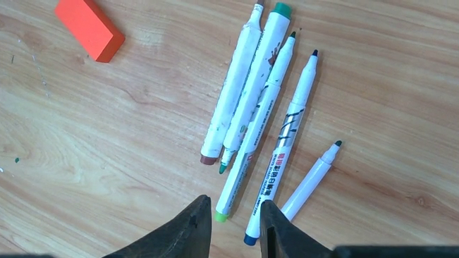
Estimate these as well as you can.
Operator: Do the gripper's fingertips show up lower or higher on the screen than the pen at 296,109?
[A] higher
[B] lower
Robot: B
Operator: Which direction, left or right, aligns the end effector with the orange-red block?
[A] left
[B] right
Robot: A
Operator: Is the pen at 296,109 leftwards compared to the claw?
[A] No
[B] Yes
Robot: A
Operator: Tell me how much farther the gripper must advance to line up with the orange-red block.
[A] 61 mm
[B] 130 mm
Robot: B
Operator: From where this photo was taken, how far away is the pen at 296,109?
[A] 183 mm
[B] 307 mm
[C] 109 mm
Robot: A
